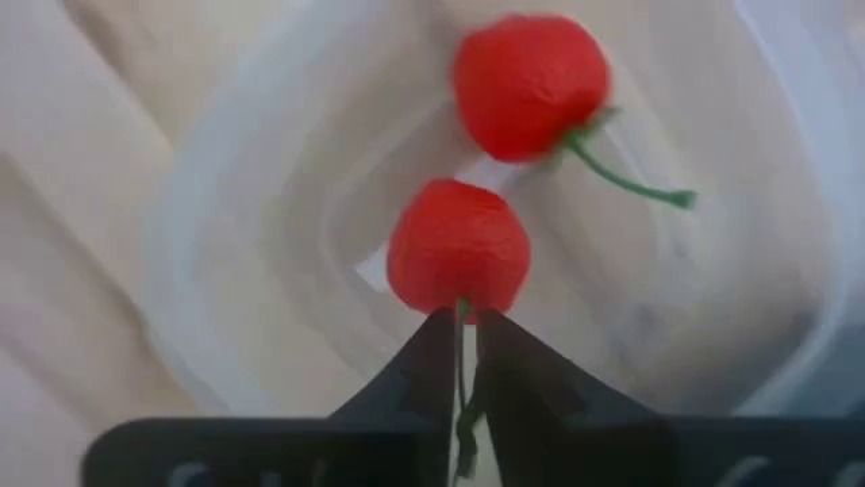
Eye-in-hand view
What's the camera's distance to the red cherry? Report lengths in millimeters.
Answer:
103 millimeters.
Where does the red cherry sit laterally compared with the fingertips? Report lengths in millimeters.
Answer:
Left 4 millimeters.
